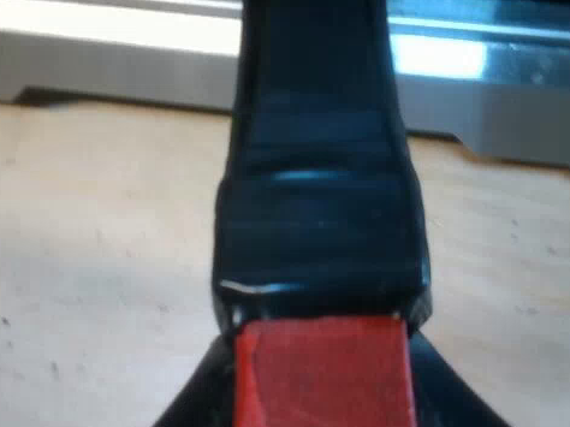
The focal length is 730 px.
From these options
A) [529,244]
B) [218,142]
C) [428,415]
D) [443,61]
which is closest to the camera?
[428,415]

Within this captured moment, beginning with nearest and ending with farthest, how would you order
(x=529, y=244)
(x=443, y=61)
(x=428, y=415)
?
(x=428, y=415) → (x=443, y=61) → (x=529, y=244)

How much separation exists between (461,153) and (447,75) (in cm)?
5.6

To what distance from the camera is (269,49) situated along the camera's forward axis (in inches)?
4.43

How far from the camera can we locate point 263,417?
0.09m

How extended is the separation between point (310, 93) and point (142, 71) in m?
0.15

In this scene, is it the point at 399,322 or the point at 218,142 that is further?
the point at 218,142

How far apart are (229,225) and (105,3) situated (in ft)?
0.53

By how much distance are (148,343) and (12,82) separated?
105mm

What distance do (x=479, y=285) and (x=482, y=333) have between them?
1.7 cm

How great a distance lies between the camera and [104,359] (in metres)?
0.26

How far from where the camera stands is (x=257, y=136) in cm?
10.5

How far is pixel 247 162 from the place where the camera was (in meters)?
0.10

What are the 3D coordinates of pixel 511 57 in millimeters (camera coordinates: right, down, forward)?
(68, -47, 221)

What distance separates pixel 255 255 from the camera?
95 mm

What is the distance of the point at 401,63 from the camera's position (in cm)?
22.8

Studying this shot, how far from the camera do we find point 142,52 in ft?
0.79

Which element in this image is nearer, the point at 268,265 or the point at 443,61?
the point at 268,265

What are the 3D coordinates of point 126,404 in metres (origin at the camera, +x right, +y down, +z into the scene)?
(-0.054, 0.066, 0.252)

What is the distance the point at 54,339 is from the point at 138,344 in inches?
1.20

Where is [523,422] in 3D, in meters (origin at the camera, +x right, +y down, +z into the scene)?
(0.078, 0.068, 0.238)

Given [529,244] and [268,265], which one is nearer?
[268,265]

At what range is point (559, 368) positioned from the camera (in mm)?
243
